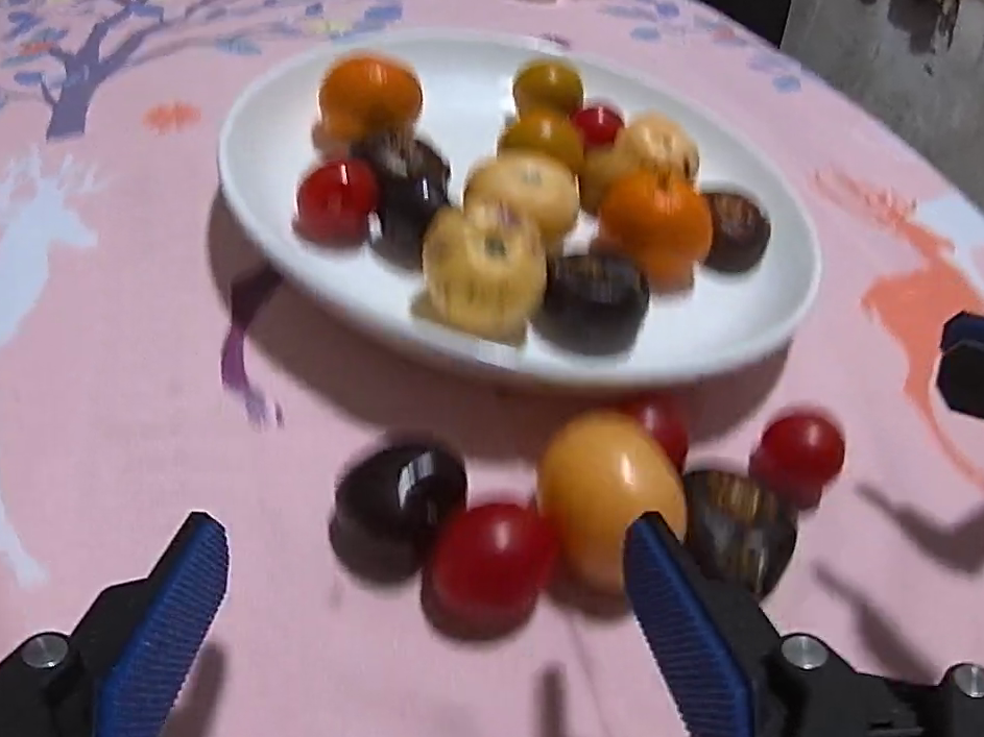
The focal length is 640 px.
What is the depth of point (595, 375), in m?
0.17
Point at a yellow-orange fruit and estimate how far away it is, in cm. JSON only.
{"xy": [608, 494], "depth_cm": 14.5}
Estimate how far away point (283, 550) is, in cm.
16.3
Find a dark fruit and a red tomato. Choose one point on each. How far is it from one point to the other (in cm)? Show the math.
Dark fruit: at (400, 497), depth ≈ 15.1 cm
Red tomato: at (492, 562), depth ≈ 14.1 cm
Difference across the image ≈ 2.5 cm
Depth difference = 15.1 − 14.1 = 1.0 cm
Total distance = √(difference across the image² + depth difference²) = √(2.5² + 1.0²) = 2.7 cm
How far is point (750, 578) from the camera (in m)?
0.15
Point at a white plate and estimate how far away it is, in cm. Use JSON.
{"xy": [768, 341], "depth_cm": 18.6}
